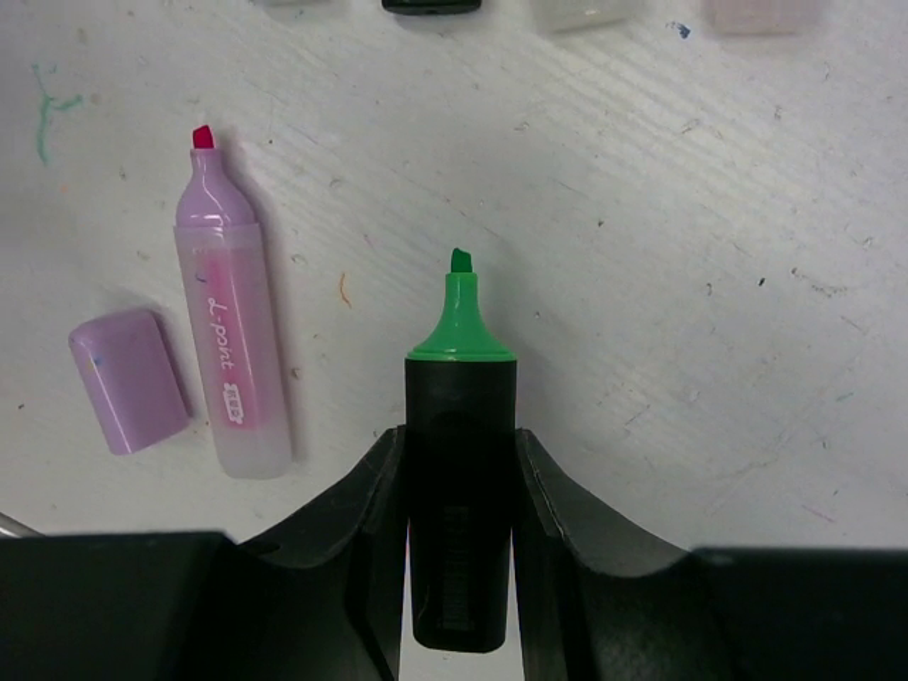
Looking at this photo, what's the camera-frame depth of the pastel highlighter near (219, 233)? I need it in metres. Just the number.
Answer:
0.148
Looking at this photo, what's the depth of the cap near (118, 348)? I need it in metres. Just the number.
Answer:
0.162
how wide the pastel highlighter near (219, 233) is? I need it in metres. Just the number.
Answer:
0.023
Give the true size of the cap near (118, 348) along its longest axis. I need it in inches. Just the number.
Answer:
1.6
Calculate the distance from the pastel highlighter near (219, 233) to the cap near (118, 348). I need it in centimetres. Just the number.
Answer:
4.9
